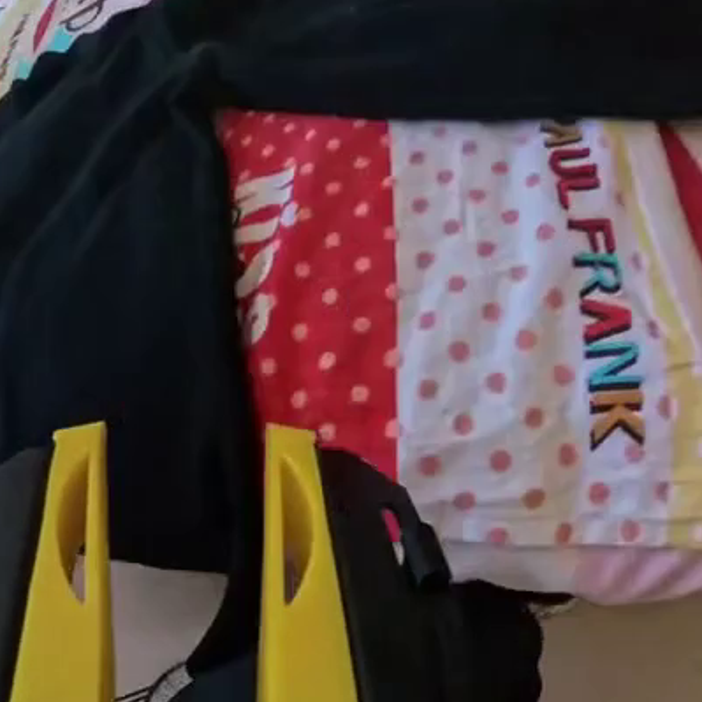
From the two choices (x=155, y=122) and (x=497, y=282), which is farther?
(x=155, y=122)

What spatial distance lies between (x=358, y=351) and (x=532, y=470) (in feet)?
0.26

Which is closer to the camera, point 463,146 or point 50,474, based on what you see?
point 50,474

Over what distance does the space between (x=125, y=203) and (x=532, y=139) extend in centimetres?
21.0

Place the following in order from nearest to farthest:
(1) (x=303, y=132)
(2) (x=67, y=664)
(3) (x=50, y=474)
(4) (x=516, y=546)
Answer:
(2) (x=67, y=664), (3) (x=50, y=474), (4) (x=516, y=546), (1) (x=303, y=132)

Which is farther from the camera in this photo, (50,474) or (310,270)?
(310,270)

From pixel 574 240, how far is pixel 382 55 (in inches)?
5.33

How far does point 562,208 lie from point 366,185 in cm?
8.6

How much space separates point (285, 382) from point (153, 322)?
0.07 meters

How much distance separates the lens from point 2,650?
48 millimetres

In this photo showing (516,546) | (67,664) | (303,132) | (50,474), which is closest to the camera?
(67,664)

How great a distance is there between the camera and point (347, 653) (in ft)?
0.21

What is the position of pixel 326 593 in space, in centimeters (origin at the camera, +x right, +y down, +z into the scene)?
(-0.2, 3.9, 7.4)

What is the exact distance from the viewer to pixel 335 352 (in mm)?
203

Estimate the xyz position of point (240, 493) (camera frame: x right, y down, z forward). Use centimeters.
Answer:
(-4.5, 5.9, 19.6)

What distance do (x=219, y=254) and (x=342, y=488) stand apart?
164 mm

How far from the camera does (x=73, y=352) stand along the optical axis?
229 mm

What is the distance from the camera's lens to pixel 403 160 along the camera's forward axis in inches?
9.15

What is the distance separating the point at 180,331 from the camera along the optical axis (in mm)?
220

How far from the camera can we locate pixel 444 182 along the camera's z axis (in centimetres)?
22.3

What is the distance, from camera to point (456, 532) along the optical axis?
7.01 inches

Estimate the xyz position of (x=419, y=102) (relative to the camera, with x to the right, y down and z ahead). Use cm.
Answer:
(4.0, -12.2, 23.8)

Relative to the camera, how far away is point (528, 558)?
175 millimetres
